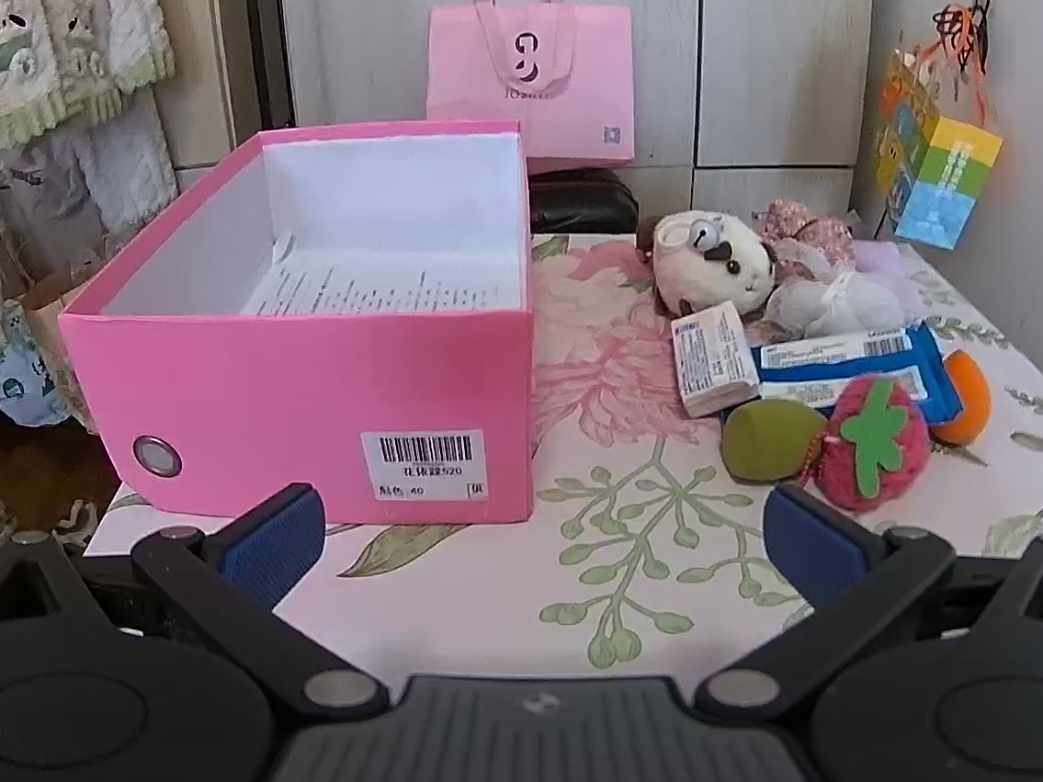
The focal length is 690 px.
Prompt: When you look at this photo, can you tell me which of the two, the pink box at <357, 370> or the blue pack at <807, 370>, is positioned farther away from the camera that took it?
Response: the blue pack

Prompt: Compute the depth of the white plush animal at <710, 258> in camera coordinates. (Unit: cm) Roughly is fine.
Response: 41 centimeters

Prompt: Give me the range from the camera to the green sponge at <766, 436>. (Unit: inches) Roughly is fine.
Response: 12 inches

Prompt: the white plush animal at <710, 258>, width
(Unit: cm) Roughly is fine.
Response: 8 centimeters

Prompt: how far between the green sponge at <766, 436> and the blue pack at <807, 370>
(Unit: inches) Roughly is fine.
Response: 3 inches

